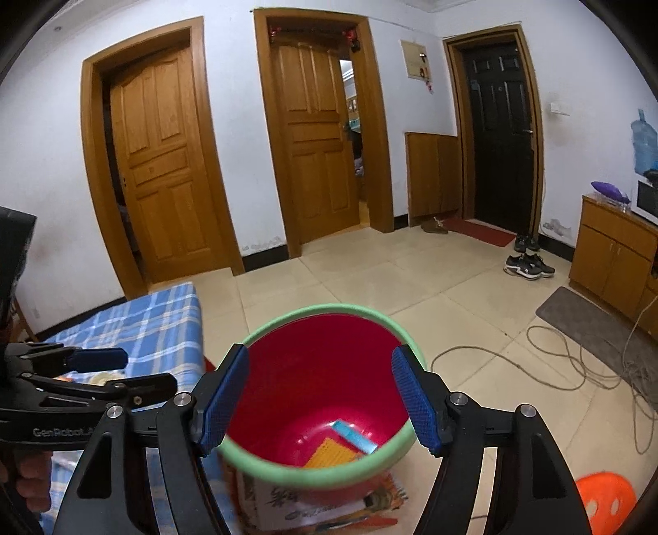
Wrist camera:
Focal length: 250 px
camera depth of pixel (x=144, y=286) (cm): 172.4
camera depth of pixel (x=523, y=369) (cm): 70.3
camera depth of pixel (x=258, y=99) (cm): 134.0
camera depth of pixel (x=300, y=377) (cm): 38.4
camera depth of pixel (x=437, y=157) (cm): 201.6
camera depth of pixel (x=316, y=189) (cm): 207.9
